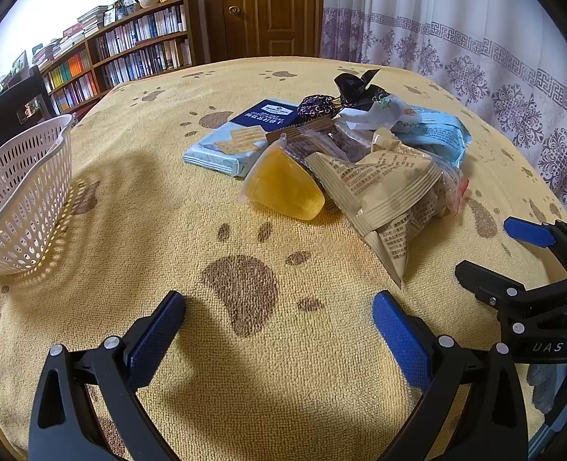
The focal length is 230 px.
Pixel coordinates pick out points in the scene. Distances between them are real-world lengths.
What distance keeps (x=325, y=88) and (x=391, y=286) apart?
0.297 m

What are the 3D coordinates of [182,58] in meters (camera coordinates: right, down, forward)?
(-0.655, -1.132, 1.097)

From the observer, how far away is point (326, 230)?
14.0 centimetres

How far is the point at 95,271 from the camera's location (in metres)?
0.112

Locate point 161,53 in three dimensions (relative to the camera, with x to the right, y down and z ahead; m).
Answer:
(-0.806, -1.188, 1.044)

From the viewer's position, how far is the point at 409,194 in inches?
3.91

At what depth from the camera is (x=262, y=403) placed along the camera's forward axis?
0.082 meters

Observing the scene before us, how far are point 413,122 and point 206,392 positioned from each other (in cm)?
24.3

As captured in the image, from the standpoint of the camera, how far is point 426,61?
493 mm

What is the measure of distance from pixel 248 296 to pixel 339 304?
0.046 meters

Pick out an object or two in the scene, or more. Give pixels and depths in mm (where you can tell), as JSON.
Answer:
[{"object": "orange jelly cup", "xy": [285, 186], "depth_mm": 131}, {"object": "blue cracker pack", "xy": [238, 137], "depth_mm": 173}, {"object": "white perforated basket", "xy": [21, 197]}, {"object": "beige packet", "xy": [388, 193], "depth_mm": 101}]

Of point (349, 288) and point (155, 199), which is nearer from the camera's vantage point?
point (349, 288)

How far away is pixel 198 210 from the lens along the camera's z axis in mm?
147

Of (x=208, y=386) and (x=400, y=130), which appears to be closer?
(x=208, y=386)

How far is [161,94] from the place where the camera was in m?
0.281

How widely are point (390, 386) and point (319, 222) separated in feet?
0.343

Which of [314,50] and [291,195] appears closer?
[291,195]

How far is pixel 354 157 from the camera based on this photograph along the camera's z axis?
0.520 feet
